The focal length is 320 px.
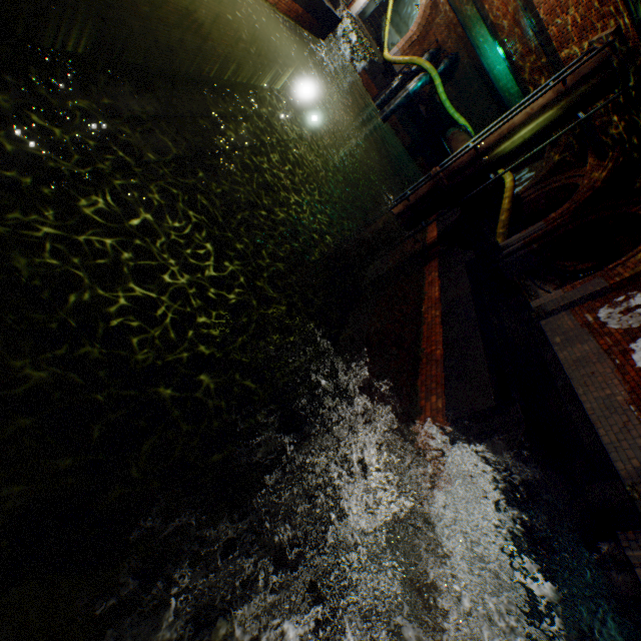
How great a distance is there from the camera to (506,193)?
45.1 ft

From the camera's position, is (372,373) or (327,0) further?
(327,0)

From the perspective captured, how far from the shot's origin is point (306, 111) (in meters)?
21.7

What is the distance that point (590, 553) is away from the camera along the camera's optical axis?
391 centimetres

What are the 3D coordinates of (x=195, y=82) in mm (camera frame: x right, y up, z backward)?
(-4447, 8483, -11430)

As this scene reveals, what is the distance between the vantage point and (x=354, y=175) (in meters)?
23.0

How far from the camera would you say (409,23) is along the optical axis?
27578mm

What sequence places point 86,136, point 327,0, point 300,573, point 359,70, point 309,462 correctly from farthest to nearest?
1. point 359,70
2. point 327,0
3. point 86,136
4. point 309,462
5. point 300,573

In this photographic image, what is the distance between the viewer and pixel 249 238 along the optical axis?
36.6 ft

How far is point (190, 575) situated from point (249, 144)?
1461cm

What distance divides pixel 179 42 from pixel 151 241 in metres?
6.56

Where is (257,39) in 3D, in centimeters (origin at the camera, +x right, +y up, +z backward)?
(-241, 1083, -1235)

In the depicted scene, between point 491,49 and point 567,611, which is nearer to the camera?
point 567,611

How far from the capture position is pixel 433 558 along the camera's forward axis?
3441 millimetres

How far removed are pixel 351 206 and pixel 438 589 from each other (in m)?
19.9

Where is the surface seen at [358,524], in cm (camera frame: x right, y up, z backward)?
(49, -269, -422)

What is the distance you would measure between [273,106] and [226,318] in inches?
559

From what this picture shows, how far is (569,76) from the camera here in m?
7.68

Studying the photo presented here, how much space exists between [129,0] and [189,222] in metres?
5.01

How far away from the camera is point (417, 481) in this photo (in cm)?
412

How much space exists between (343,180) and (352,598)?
22.1 metres

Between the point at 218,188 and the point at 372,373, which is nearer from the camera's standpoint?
the point at 372,373

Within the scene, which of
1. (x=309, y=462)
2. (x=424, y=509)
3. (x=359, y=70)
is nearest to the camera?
(x=424, y=509)
